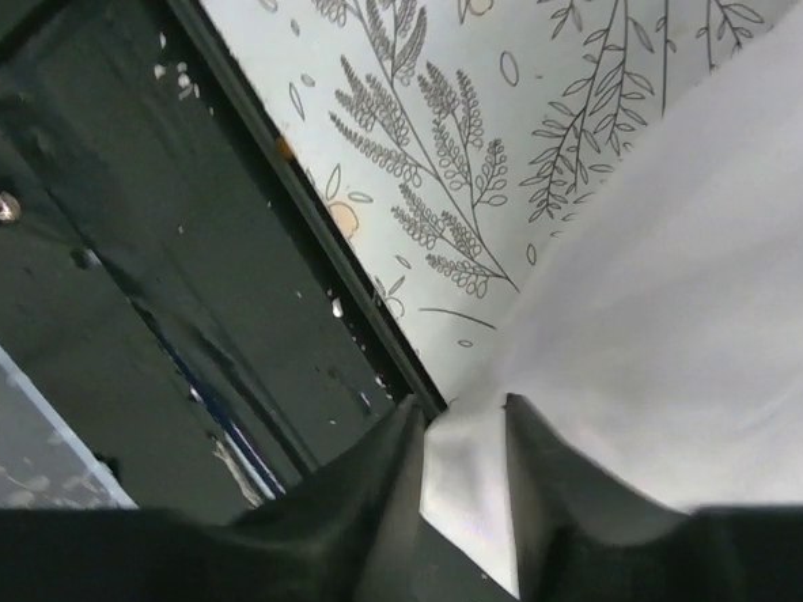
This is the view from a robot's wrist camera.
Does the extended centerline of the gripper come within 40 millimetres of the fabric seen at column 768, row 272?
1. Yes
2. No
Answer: 2.
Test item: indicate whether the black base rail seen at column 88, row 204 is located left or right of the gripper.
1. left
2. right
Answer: 1.
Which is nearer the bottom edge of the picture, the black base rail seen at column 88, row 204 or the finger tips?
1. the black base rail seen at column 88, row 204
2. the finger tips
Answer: 2.
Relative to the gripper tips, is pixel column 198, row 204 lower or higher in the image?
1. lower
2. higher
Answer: 2.
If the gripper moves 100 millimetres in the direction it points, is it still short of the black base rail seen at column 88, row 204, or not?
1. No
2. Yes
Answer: 1.
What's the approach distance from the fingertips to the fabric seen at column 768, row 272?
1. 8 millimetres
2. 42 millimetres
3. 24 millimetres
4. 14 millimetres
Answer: 3.
